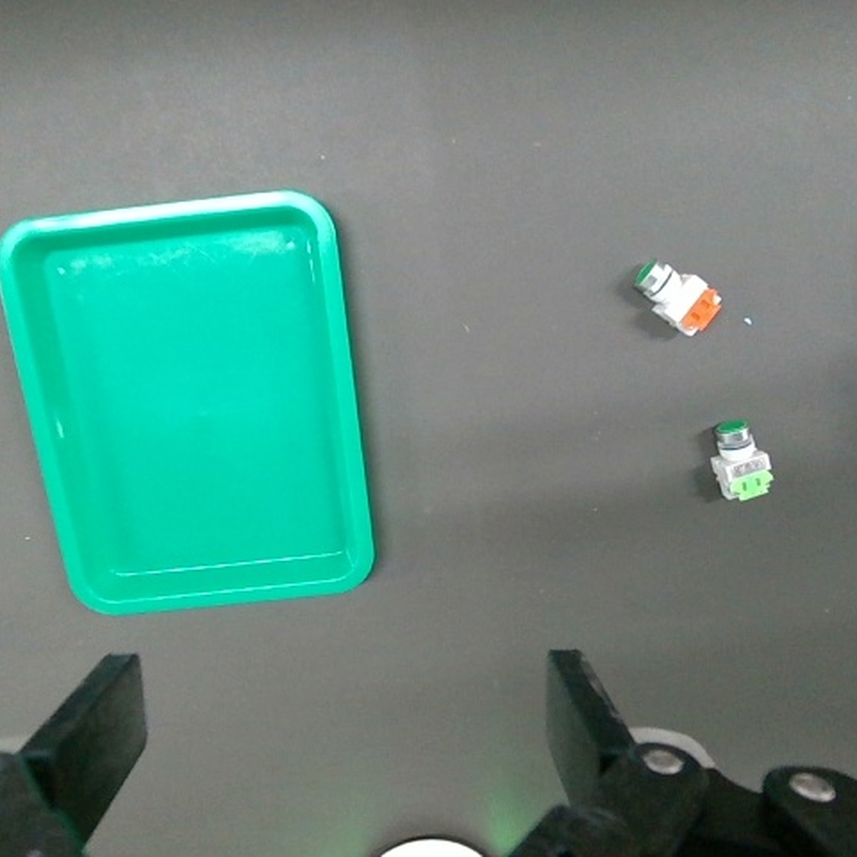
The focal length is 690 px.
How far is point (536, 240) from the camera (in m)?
0.555
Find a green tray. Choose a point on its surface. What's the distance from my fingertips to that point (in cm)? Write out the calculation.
Where the fingertips would meet: at (347, 697), depth ~ 16.4 cm
Green tray: at (177, 329), depth ~ 56.7 cm
Ahead = object depth - fingertip depth = 56.7 - 16.4 = 40.3 cm
Right of the fingertips ~ -16.5 cm
Down from the fingertips ~ -15.0 cm
Straight-line distance = sqrt(ahead**2 + right**2 + down**2) = sqrt(40.3**2 + (-16.5)**2 + (-15.0)**2) = 46.1 cm
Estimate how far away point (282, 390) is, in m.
0.579
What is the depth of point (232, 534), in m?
0.610
